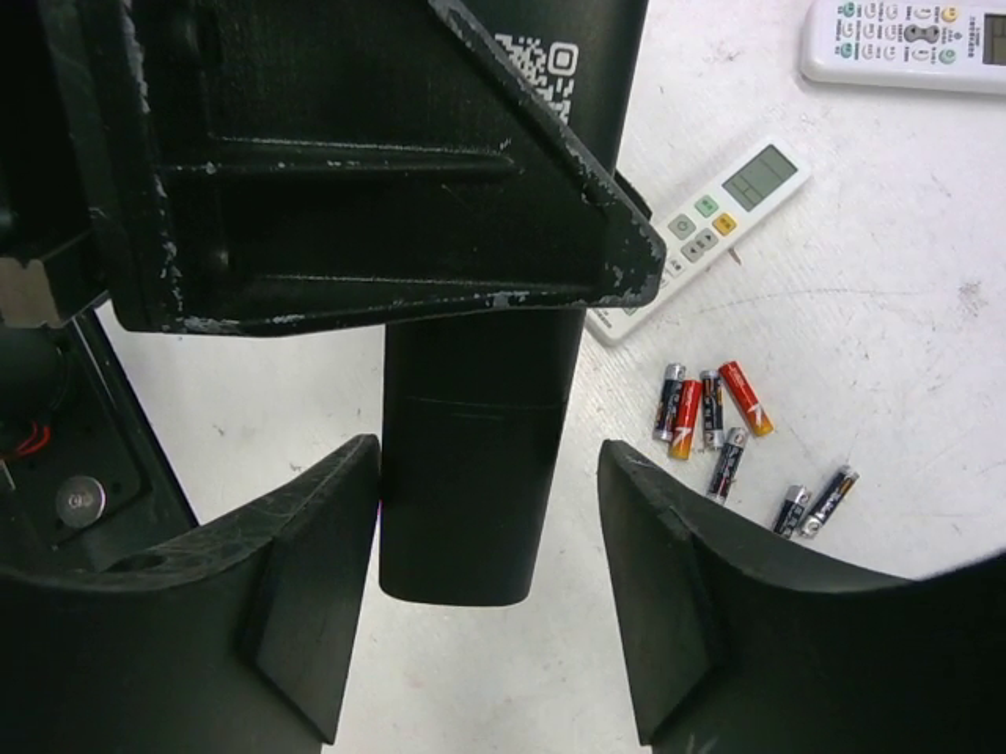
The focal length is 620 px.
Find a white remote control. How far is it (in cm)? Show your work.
Location: (766, 176)
Edge pixels: (670, 215), (711, 262)
Size in pixels = √((711 − 670)² + (262 − 215)²) = 62 px
Physical size ≈ 3.5 cm
Depth = focal length × physical size ÷ size in pixels = 620 × 3.5 ÷ 62 = 35.0 cm
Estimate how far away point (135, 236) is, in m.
0.080
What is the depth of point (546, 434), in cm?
13.5
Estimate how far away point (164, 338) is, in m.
0.376
